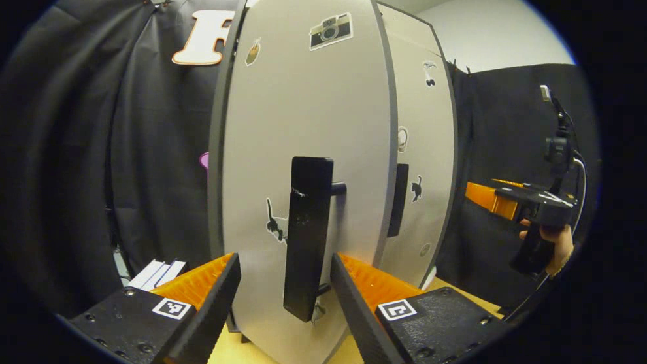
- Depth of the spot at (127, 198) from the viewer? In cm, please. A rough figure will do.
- 43 cm
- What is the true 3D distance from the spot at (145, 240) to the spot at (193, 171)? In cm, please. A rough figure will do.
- 33 cm
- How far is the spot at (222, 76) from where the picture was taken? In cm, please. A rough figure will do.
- 25 cm
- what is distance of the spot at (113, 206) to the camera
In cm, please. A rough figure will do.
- 39 cm
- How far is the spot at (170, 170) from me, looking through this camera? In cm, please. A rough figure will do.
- 51 cm
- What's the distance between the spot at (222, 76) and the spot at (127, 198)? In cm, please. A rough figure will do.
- 54 cm
